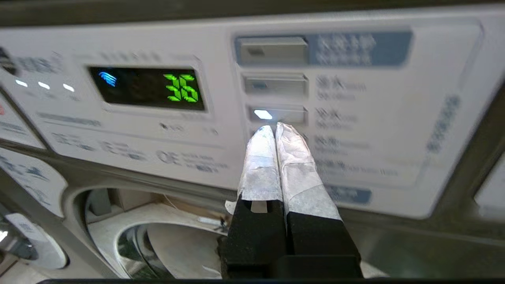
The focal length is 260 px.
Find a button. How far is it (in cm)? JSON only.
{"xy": [262, 50], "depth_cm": 10.9}
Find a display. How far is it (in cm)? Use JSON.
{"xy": [160, 88], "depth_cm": 14.3}
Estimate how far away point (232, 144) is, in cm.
15.2
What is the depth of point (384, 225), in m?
0.16
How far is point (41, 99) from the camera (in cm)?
18.4
